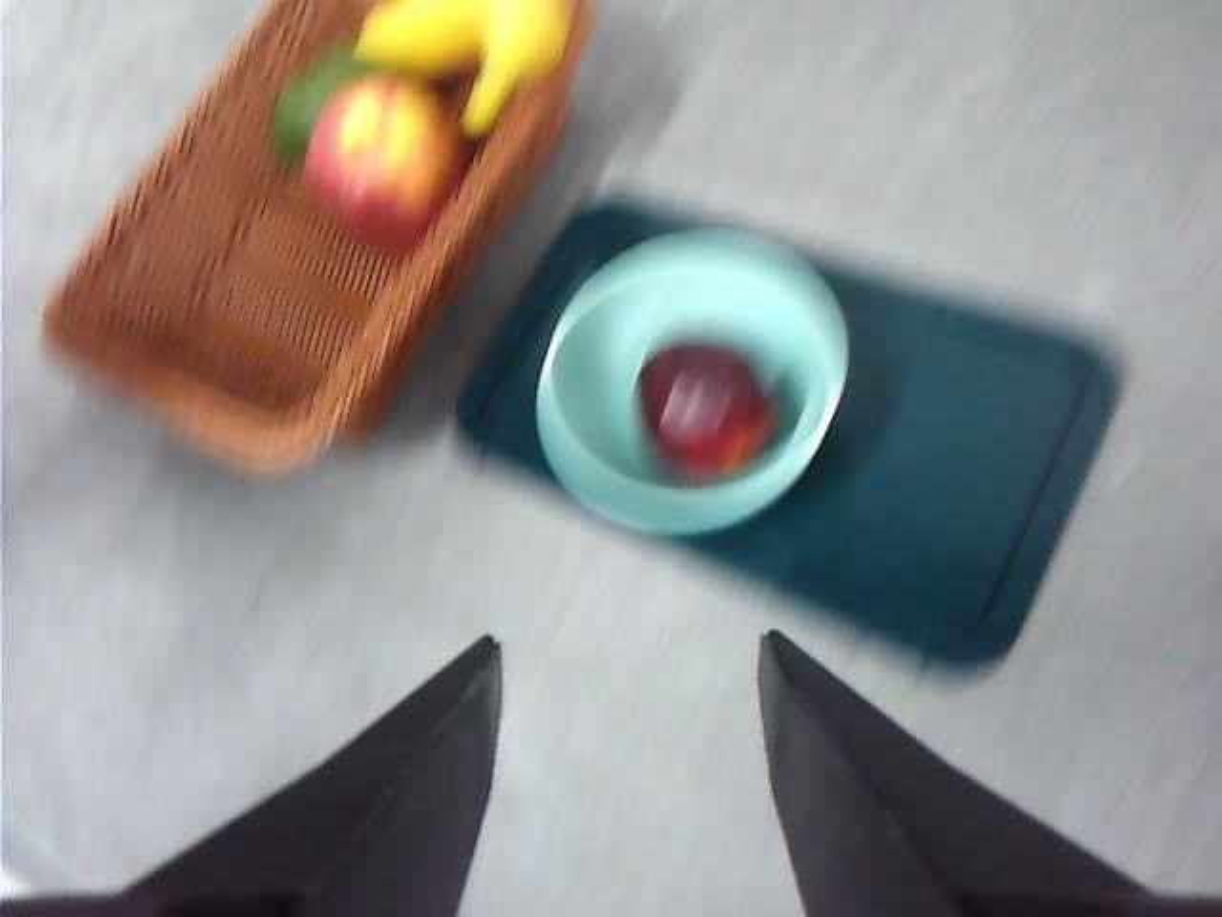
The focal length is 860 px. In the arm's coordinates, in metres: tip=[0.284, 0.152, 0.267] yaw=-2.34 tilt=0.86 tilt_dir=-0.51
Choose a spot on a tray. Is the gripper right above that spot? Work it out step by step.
Tray: pixel (974, 480)
Going straight down, the gripper lands at: (796, 797)
Offset right in the picture ≈ 0.083 m
Offset up in the picture ≈ 0.120 m
Picture right, in the arm's axes = (cos(yaw), sin(yaw)) = (cos(-2.34), sin(-2.34)) = (-0.696, -0.718)
Picture up, in the arm's axes = (-sin(yaw), cos(yaw)) = (0.718, -0.696)
Move = offset right × picture right + offset up × picture up = 0.083 × (-0.696, -0.718) + 0.120 × (0.718, -0.696) = (0.028, -0.143) m
New position = tip + move = (0.284, 0.152) + (0.028, -0.143) = (0.312, 0.009) m
Distance to move = √(0.028² + (-0.143)²) = 0.146 m
Lined up (within 0.02 m)? 0.146 ≥ 0.02, so no
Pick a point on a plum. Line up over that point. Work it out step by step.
Plum: pixel (705, 409)
Going straight down, the gripper lands at: (796, 797)
Offset right in the picture ≈ -0.018 m
Offset up in the picture ≈ 0.135 m
Picture right, in the arm's axes = (cos(yaw), sin(yaw)) = (cos(-2.34), sin(-2.34)) = (-0.696, -0.718)
Picture up, in the arm's axes = (-sin(yaw), cos(yaw)) = (0.718, -0.696)
Move = offset right × picture right + offset up × picture up = -0.018 × (-0.696, -0.718) + 0.135 × (0.718, -0.696) = (0.109, -0.081) m
New position = tip + move = (0.284, 0.152) + (0.109, -0.081) = (0.393, 0.071) m
Distance to move = √(0.109² + (-0.081)²) = 0.136 m
Lined up to begin with (within 0.02 m)? 0.136 ≥ 0.02, so no
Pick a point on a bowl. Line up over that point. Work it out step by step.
Bowl: pixel (594, 409)
Going straight down, the gripper lands at: (796, 797)
Offset right in the picture ≈ -0.070 m
Offset up in the picture ≈ 0.152 m
Picture right, in the arm's axes = (cos(yaw), sin(yaw)) = (cos(-2.34), sin(-2.34)) = (-0.696, -0.718)
Picture up, in the arm's axes = (-sin(yaw), cos(yaw)) = (0.718, -0.696)
Move = offset right × picture right + offset up × picture up = -0.070 × (-0.696, -0.718) + 0.152 × (0.718, -0.696) = (0.158, -0.056) m
New position = tip + move = (0.284, 0.152) + (0.158, -0.056) = (0.442, 0.096) m
Distance to move = √(0.158² + (-0.056)²) = 0.168 m
Lined up to begin with (within 0.02 m)? 0.168 ≥ 0.02, so no
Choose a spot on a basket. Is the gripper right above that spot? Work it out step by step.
Basket: pixel (231, 308)
Going straight down, the gripper lands at: (796, 797)
Offset right in the picture ≈ -0.280 m
Offset up in the picture ≈ 0.248 m
Picture right, in the arm's axes = (cos(yaw), sin(yaw)) = (cos(-2.34), sin(-2.34)) = (-0.696, -0.718)
Picture up, in the arm's axes = (-sin(yaw), cos(yaw)) = (0.718, -0.696)
Move = offset right × picture right + offset up × picture up = -0.280 × (-0.696, -0.718) + 0.248 × (0.718, -0.696) = (0.373, 0.028) m
New position = tip + move = (0.284, 0.152) + (0.373, 0.028) = (0.657, 0.180) m
Distance to move = √(0.373² + 0.028²) = 0.374 m
Lined up (within 0.02 m)? 0.374 ≥ 0.02, so no
